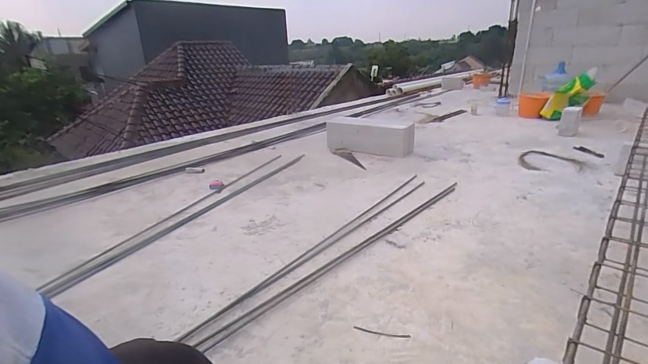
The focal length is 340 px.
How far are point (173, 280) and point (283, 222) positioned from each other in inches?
21.18

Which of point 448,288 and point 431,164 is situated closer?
point 448,288

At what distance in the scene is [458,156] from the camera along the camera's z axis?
2.506 meters

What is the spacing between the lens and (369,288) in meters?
1.074

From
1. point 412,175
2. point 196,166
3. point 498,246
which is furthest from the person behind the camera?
point 196,166

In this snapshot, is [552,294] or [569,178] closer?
[552,294]

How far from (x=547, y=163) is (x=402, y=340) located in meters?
1.925

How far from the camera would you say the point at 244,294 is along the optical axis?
3.600 feet

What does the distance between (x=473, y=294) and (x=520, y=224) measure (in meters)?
0.590

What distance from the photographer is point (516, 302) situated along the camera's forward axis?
102.0 centimetres

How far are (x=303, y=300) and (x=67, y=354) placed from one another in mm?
895

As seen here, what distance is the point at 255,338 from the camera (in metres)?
0.923

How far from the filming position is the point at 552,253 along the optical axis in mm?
1261

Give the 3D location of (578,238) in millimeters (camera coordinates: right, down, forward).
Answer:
(987, 221, 1332)

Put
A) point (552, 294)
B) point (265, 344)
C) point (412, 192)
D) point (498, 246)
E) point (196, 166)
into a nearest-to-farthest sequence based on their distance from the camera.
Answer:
point (265, 344) < point (552, 294) < point (498, 246) < point (412, 192) < point (196, 166)

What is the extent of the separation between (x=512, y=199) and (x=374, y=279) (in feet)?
3.318

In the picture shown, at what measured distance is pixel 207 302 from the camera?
1.087m

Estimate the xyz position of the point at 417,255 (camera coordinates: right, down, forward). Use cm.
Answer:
(34.9, 27.5, 128.0)

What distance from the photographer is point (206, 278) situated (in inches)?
47.75

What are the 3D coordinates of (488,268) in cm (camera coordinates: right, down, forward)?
(56.8, 29.8, 119.0)

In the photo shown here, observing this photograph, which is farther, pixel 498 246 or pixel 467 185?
pixel 467 185

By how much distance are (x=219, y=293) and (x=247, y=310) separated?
0.487 ft

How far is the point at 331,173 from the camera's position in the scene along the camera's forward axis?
2.157m
